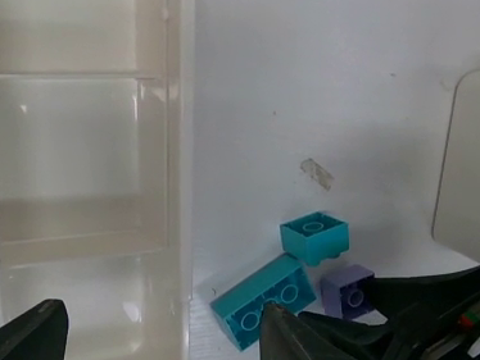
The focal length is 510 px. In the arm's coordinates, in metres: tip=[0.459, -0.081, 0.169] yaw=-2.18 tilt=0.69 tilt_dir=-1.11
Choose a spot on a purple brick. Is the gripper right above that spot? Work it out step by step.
Purple brick: pixel (342, 294)
Spot straight below the gripper: (66, 215)
Gap right in the image: about 0.181 m
Gap up in the image: about -0.063 m
Image right, in the arm's axes = (cos(yaw), sin(yaw)) = (cos(-2.18), sin(-2.18)) = (-0.572, -0.820)
Image up, in the arm's axes = (-sin(yaw), cos(yaw)) = (0.820, -0.572)
Move = gap right * image right + gap up * image up = 0.181 * (-0.572, -0.820) + (-0.063) * (0.820, -0.572) = (-0.155, -0.112) m
Goal = tip + move = (0.459, -0.081) + (-0.155, -0.112) = (0.304, -0.193) m
Length of the move = sqrt((-0.155)^2 + (-0.112)^2) = 0.191 m
Lined up (within 0.02 m)? 0.191 >= 0.02, so no
